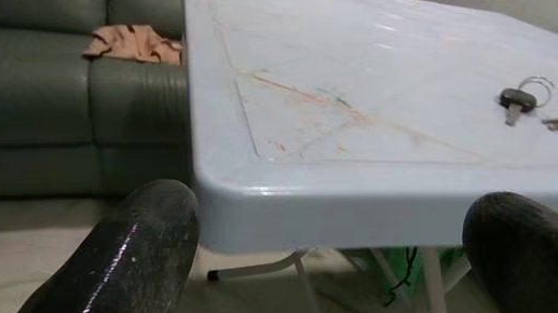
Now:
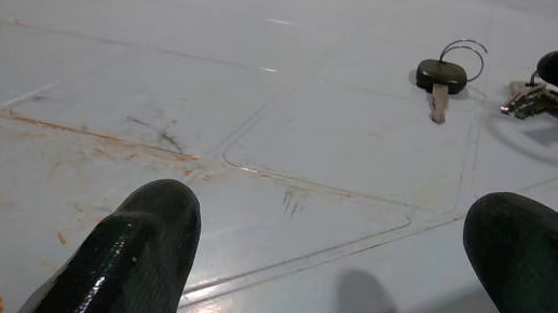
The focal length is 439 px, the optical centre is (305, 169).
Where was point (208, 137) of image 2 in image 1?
[364, 105]
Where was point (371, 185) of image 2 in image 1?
[462, 145]
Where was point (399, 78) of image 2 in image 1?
[486, 97]
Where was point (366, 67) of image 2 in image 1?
[463, 88]
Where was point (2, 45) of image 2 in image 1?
[232, 40]
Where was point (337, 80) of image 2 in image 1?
[442, 92]
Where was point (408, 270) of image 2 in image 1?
[479, 179]
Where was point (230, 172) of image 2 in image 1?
[379, 123]
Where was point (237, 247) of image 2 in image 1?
[387, 152]
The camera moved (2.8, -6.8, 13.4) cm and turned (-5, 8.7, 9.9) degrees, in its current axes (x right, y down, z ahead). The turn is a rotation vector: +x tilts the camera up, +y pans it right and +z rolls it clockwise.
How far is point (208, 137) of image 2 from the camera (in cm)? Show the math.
In image 1: (364, 105)
Lens distortion: small
With the camera's turn undone = (364, 105) rotated by (5, -8.7, -9.9) degrees = (282, 62)
Parallax in y = 62 - 137 = -75 px
Pixels from centre = 62 - 169 = -107 px
Depth = (focal length × move down - pixels from centre × move ahead) / parallax = (439 × (-6.8) - (-107) × 13.4) / (-75) = (-2985.2 - (-1433.8)) / (-75) = -1551.4 / (-75) = 20.7 cm
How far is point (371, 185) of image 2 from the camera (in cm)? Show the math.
In image 1: (462, 145)
Lens distortion: small
With the camera's turn undone = (462, 145) rotated by (5, -8.7, -9.9) degrees = (382, 88)
Parallax in y = 88 - 185 = -97 px
Pixels from centre = 88 - 169 = -81 px
Depth = (focal length × move down - pixels from centre × move ahead) / parallax = (439 × (-6.8) - (-81) × 13.4) / (-97) = (-2985.2 - (-1085.4)) / (-97) = -1899.8 / (-97) = 19.6 cm
